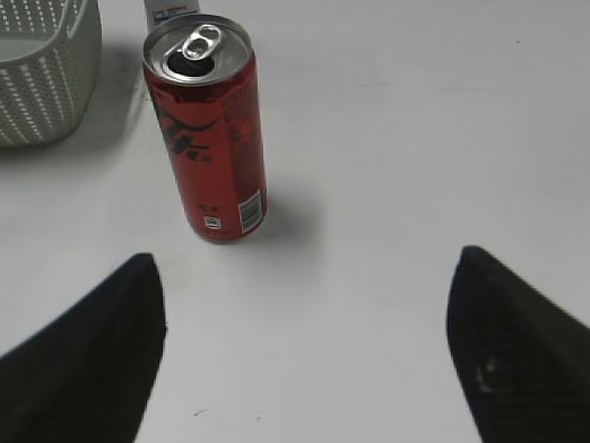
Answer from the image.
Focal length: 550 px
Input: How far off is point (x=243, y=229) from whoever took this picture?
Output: about 362 millimeters
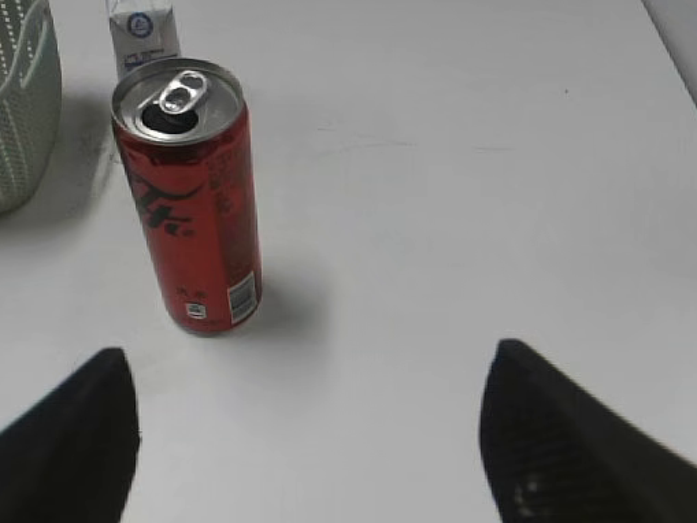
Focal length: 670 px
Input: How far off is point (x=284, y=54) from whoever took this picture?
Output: about 522 millimeters
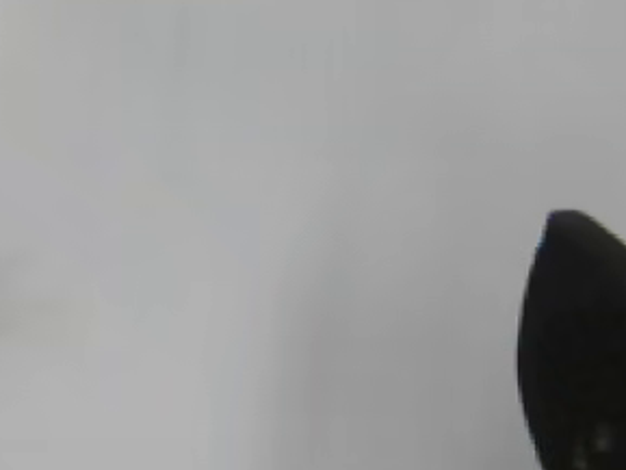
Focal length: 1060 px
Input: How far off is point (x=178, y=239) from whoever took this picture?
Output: about 373 millimeters
